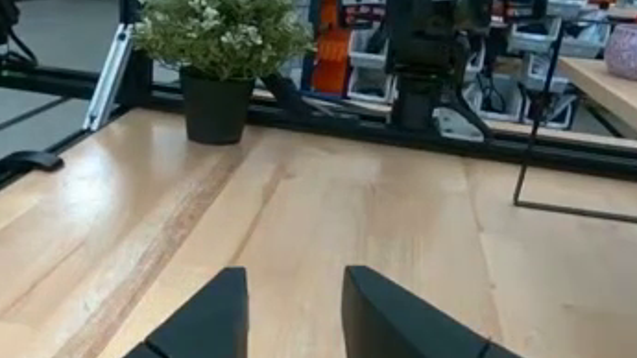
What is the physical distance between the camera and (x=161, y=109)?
0.768 meters

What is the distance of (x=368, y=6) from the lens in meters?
0.588

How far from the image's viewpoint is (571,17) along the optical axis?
85.44 inches

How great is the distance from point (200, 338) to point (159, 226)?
1.393 ft

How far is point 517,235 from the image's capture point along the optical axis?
552mm

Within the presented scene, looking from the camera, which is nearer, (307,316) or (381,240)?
(307,316)

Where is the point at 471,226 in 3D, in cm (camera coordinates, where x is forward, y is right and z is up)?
(56.0, 13.5, -4.3)

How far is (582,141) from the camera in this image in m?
0.789

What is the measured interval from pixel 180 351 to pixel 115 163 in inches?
21.82

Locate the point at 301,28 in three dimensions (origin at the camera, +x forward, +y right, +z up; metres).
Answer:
(0.616, -0.019, 0.154)

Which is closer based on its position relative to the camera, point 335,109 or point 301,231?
point 301,231

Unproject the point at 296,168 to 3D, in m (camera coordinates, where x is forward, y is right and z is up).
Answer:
(0.639, -0.026, 0.011)

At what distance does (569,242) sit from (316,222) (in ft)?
0.730

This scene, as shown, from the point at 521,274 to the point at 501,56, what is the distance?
195.6 cm

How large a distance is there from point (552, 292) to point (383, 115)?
14.13 inches

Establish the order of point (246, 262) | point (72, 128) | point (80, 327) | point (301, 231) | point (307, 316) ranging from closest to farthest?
point (80, 327), point (307, 316), point (246, 262), point (301, 231), point (72, 128)

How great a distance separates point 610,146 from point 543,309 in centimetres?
40.1

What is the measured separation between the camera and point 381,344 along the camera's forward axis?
0.278 ft

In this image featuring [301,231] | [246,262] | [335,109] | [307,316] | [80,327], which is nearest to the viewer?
[80,327]

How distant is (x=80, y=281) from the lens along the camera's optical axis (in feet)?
1.288

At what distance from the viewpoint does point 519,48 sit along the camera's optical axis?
7.397 ft

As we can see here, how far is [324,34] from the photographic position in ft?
8.999

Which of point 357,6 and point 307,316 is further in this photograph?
point 357,6
